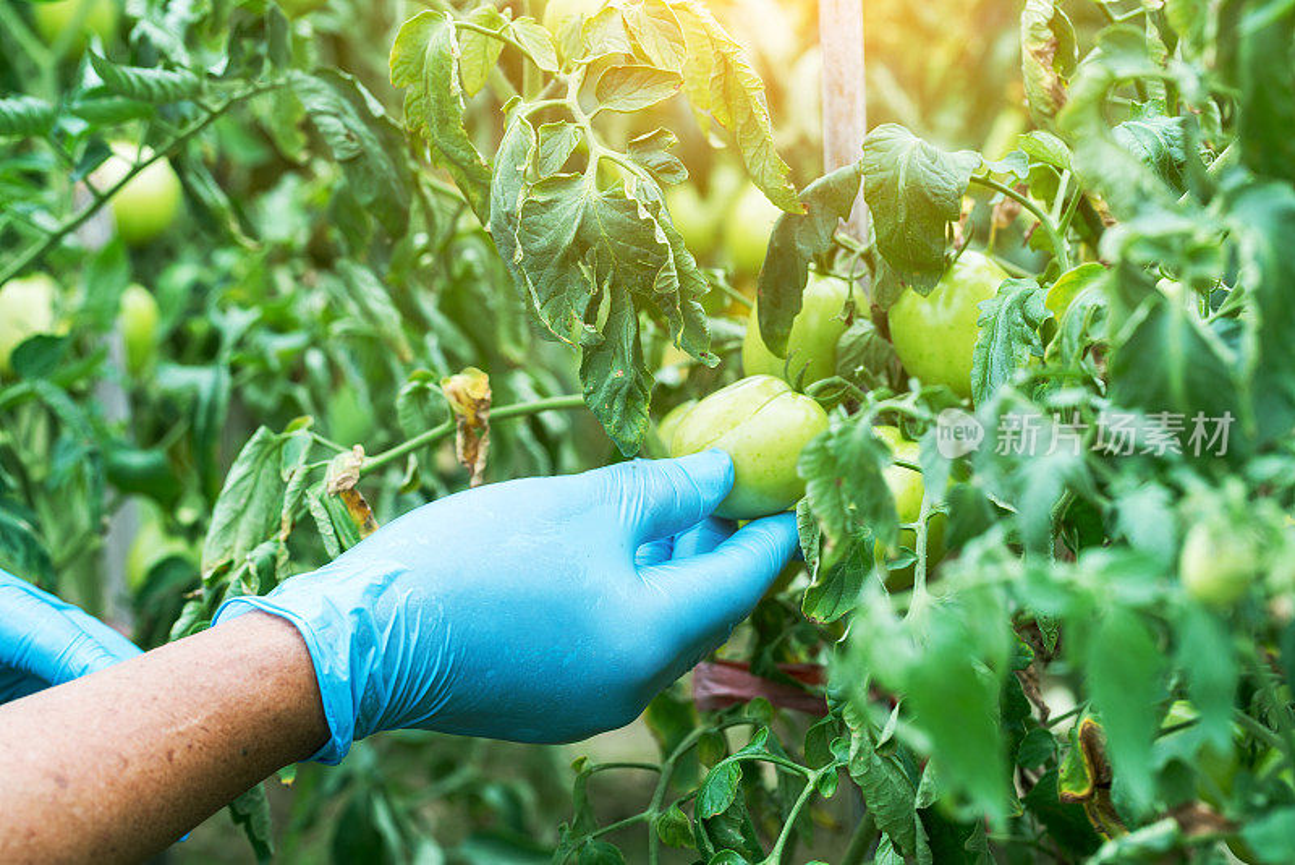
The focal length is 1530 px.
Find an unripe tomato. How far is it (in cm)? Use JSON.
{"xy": [755, 441], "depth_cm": 57.0}
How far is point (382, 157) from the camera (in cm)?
64.4
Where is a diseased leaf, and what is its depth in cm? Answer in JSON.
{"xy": [441, 99], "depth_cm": 55.6}
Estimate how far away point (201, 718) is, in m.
0.50
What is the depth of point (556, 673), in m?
0.55
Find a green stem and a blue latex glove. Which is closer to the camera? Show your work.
Green stem: pixel (450, 428), depth: about 60.1 cm
Blue latex glove: pixel (531, 601), depth: about 54.2 cm
Comparison: 54.2 < 60.1
Closer: blue latex glove
